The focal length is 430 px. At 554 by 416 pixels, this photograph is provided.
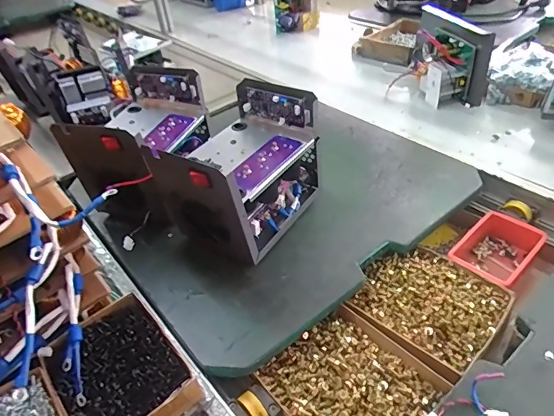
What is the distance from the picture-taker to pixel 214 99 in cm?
109.6

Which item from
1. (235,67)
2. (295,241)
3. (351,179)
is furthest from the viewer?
(235,67)

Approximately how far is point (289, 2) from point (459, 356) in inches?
49.80

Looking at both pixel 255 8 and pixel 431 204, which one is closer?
pixel 431 204

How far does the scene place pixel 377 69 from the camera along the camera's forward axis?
47.72 inches

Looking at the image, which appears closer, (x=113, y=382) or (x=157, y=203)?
(x=113, y=382)

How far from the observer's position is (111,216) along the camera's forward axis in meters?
0.784

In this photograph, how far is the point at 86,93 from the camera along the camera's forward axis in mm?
1079

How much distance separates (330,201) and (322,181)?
0.055m

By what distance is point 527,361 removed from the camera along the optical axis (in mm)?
488

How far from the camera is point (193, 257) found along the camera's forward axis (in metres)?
0.680

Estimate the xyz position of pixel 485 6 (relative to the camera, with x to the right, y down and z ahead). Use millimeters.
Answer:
(735, -709, 1504)

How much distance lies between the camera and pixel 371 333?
584mm

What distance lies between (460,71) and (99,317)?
863 millimetres

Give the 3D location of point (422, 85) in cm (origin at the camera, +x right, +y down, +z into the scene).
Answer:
(34.5, -29.2, 101.3)

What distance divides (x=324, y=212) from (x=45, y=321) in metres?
0.428

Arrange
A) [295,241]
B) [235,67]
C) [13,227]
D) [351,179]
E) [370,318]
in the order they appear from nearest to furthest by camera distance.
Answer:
[13,227] < [370,318] < [295,241] < [351,179] < [235,67]

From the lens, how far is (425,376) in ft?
1.740

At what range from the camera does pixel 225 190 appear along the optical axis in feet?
1.777

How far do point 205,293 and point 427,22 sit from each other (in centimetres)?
88.4

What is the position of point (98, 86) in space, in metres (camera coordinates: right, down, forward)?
(-0.457, -0.311, 1.091)

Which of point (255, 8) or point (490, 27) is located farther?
point (255, 8)

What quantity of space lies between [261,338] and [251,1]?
165.1 centimetres
